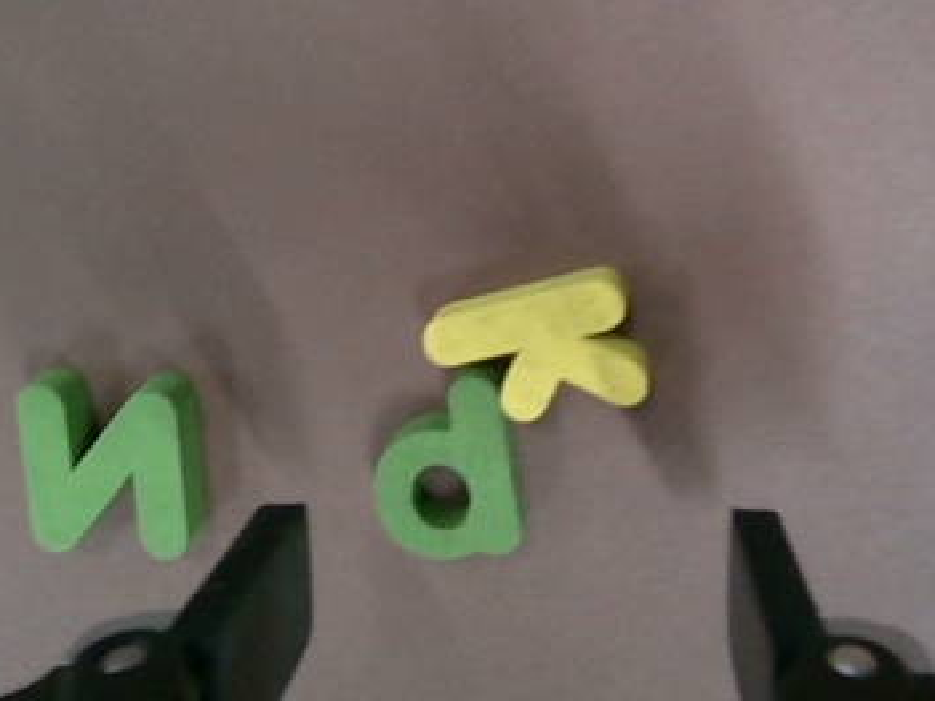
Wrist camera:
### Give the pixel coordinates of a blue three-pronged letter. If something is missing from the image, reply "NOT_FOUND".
NOT_FOUND

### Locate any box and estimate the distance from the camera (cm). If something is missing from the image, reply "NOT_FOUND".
NOT_FOUND

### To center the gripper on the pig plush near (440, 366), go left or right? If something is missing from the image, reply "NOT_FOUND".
NOT_FOUND

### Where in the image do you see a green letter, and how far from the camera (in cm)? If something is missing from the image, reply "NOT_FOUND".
(446, 478), 18 cm

